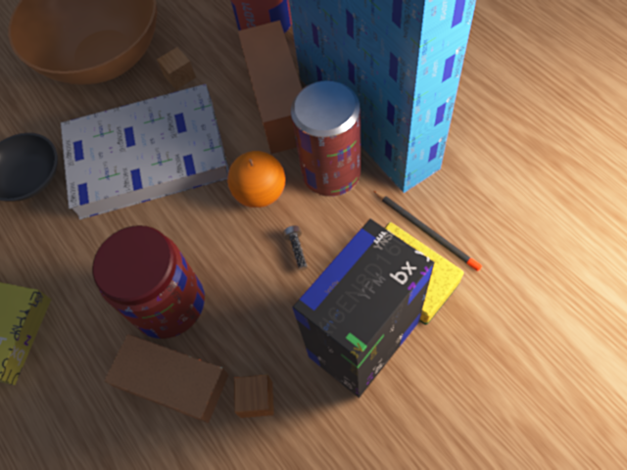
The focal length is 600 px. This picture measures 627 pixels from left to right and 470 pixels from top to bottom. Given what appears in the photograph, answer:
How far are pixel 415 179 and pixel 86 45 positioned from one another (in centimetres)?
47.5

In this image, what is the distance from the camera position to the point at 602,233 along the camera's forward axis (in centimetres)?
62.3

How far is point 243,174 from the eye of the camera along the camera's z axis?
623 mm

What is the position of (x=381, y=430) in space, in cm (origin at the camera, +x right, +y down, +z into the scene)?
(6.3, 18.0, 55.5)

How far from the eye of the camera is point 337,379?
1.870ft

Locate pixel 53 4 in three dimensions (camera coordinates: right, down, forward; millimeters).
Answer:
(-340, -302, 781)

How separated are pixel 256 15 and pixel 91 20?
0.241 metres

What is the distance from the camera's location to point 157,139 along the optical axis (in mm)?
687

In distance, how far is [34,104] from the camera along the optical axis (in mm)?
760

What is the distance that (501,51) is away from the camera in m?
0.738

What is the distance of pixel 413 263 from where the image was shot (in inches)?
18.19

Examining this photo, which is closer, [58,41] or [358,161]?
[358,161]

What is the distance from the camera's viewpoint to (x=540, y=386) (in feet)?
1.841

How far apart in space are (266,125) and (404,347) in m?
0.274

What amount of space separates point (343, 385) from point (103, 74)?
0.454 m

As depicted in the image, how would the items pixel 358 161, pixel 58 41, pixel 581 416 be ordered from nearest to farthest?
pixel 581 416, pixel 358 161, pixel 58 41
